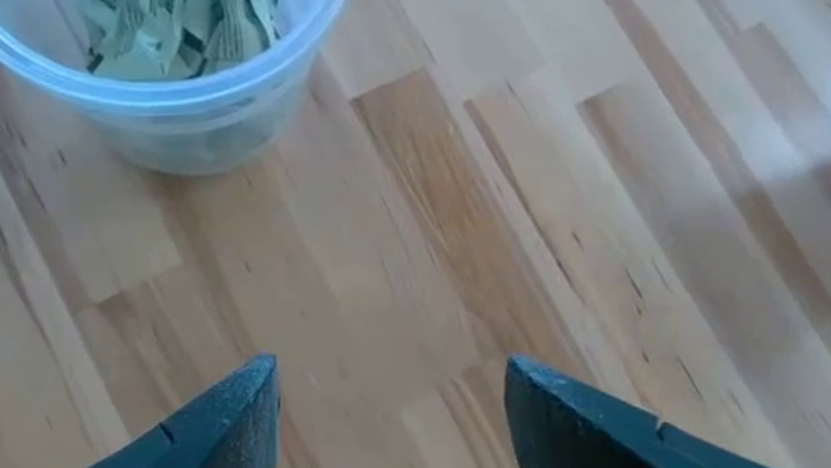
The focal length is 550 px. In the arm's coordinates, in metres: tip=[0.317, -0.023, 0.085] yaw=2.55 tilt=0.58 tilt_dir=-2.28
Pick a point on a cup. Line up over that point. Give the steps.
Cup: at (146, 61)
Going straight down, the gripper lands at: (355, 387)
Gap right in the image ≈ -0.063 m
Gap up in the image ≈ 0.083 m
Image right, in the arm's axes = (cos(yaw), sin(yaw)) = (cos(2.55), sin(2.55)) = (-0.830, 0.558)
Image up, in the arm's axes = (-sin(yaw), cos(yaw)) = (-0.558, -0.830)
Move = gap right × image right + gap up × image up = -0.063 × (-0.830, 0.558) + 0.083 × (-0.558, -0.830) = (0.006, -0.104) m
Goal = tip + move = (0.317, -0.023) + (0.006, -0.104) = (0.323, -0.127) m
Length of the move = √(0.006² + (-0.104)²) = 0.104 m
Already lined up (within 0.02 m)? 0.104 ≥ 0.02, so no
